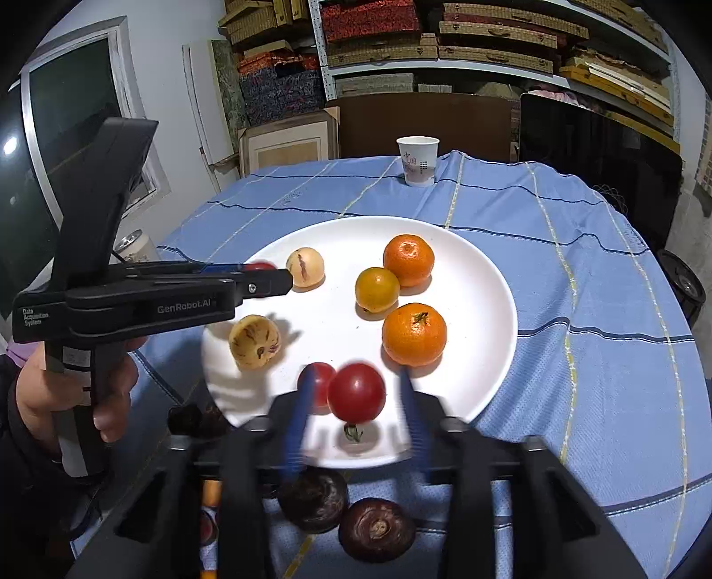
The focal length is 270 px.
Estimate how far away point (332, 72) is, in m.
1.007
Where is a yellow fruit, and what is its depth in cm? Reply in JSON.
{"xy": [377, 290], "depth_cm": 21.8}
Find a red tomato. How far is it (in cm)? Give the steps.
Location: (356, 392)
Edge pixels: (327, 399), (385, 387)
Span in pixels = sqrt((385 - 327)**2 + (399 - 387)**2) = 59 px
True span ~ 2.5 cm
Distance = focal length * true span / span in pixels = 270 * 2.5 / 59 = 11.4 cm
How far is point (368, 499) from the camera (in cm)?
12.6
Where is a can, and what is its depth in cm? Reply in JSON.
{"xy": [134, 245], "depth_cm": 28.3}
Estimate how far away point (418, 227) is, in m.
0.281
